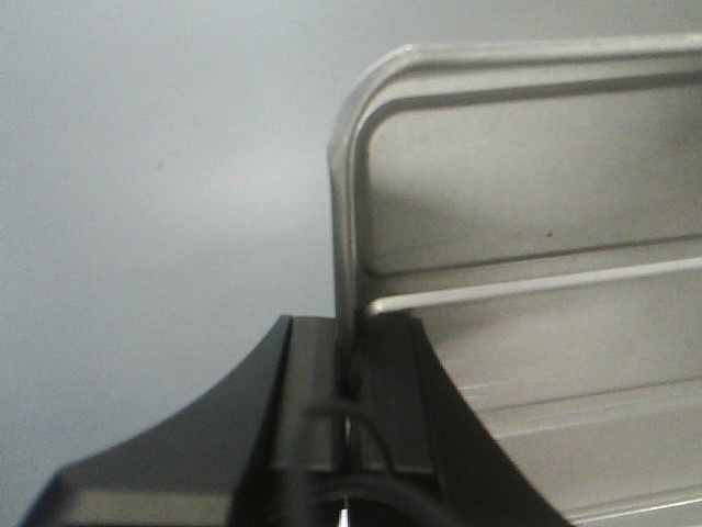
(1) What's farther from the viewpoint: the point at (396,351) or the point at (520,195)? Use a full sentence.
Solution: Between the point at (396,351) and the point at (520,195), the one lying at greater depth is the point at (520,195).
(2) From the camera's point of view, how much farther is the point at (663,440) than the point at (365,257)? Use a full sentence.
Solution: The difference in camera distance, the point at (663,440) minus the point at (365,257), is 57 mm.
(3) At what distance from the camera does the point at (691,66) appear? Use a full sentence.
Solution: The point at (691,66) lies at roughly 133 mm from the camera.
